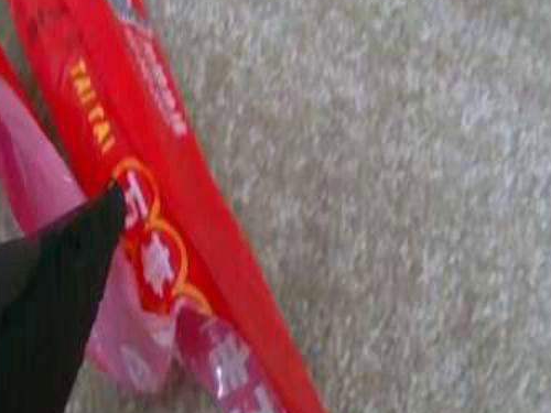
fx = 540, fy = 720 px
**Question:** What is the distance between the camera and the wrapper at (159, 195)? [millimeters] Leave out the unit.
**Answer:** 149

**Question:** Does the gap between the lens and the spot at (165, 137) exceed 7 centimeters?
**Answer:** yes

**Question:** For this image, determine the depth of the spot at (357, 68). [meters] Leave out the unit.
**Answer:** 0.232

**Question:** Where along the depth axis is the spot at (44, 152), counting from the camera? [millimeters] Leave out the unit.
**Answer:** 147

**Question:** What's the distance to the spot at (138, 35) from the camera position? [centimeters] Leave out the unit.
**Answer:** 17.2

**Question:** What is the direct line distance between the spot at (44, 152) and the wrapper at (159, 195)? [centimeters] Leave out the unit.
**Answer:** 3.1

